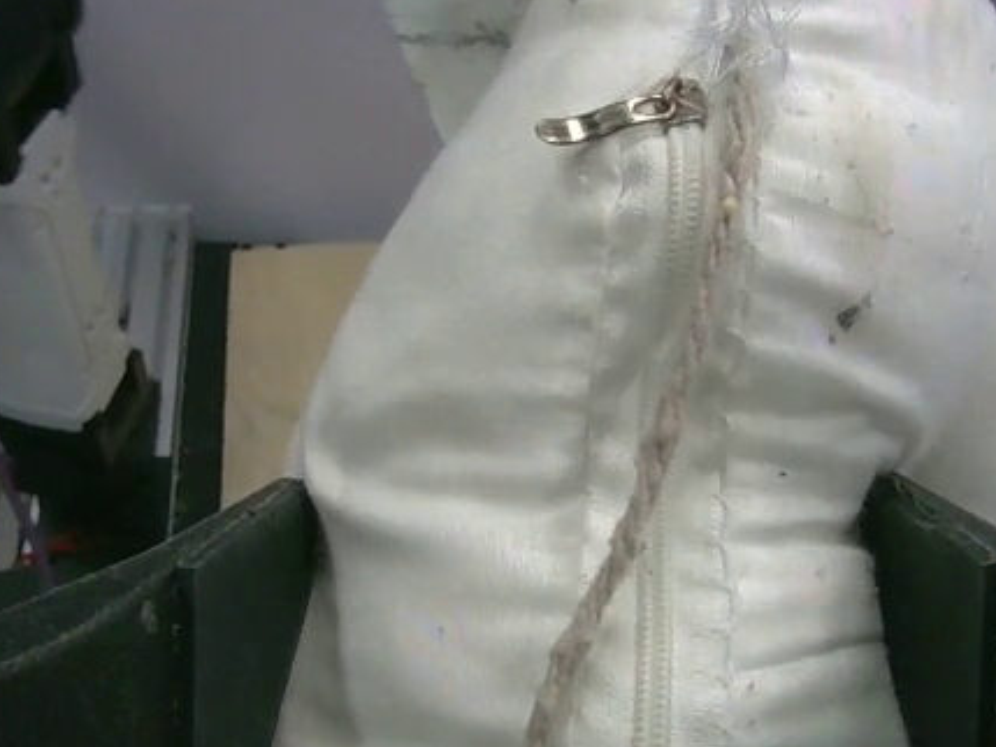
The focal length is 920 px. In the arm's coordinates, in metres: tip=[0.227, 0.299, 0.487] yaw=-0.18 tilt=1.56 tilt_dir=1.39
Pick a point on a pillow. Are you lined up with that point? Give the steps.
Pillow: pixel (755, 244)
Spot straight below the gripper: (586, 491)
Gap right in the picture ≈ 0.017 m
Gap up in the picture ≈ 0.011 m
Picture right, in the arm's axes = (cos(yaw), sin(yaw)) = (cos(-0.18), sin(-0.18)) = (0.984, -0.179)
Picture up, in the arm's axes = (-sin(yaw), cos(yaw)) = (0.179, 0.984)
Move = gap right × picture right + gap up × picture up = 0.017 × (0.984, -0.179) + 0.011 × (0.179, 0.984) = (0.019, 0.008) m
New position = tip + move = (0.227, 0.299) + (0.019, 0.008) = (0.246, 0.307) m
Length of the move = √(0.019² + 0.008²) = 0.021 m
Lined up (within 0.02 m)? 0.021 ≥ 0.02, so no
